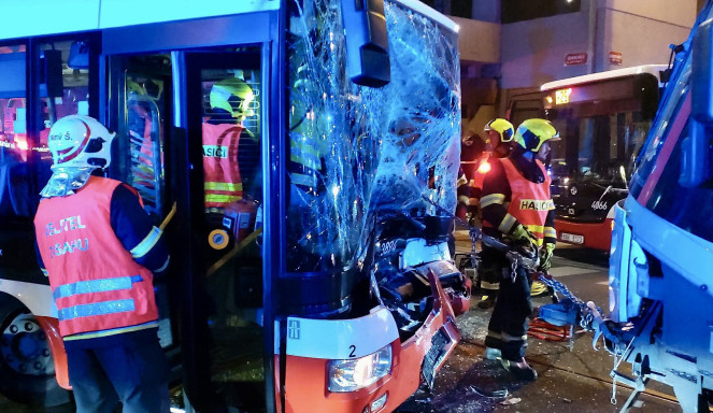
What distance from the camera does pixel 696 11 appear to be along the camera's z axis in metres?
18.4

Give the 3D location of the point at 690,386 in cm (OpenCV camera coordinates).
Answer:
(142, 77, 257)

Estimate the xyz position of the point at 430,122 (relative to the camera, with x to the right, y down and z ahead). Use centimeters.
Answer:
(59, -67, 487)

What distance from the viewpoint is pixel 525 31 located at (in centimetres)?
1745

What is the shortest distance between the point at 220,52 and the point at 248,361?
174 centimetres

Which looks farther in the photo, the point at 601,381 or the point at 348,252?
the point at 601,381

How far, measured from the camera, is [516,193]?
16.7 ft

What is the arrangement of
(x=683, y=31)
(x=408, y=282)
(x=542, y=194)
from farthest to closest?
1. (x=683, y=31)
2. (x=542, y=194)
3. (x=408, y=282)

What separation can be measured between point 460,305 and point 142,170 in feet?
8.47

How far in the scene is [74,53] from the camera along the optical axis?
11.9 ft

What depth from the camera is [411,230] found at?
4606 millimetres

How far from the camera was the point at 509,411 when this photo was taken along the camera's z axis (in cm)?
433

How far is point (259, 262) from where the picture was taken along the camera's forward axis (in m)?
3.48

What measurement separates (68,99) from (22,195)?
75cm

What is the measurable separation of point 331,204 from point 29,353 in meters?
2.66

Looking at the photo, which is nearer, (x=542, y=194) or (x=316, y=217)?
(x=316, y=217)

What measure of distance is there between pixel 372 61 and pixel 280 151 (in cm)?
67

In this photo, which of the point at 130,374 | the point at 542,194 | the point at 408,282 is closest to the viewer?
the point at 130,374

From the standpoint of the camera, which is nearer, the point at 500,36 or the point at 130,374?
the point at 130,374

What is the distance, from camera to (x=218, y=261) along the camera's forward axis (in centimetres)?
350

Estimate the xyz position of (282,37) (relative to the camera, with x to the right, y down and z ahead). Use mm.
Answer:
(-357, -815, 2951)

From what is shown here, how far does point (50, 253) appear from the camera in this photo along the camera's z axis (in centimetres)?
301

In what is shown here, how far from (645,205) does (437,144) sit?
2408 mm
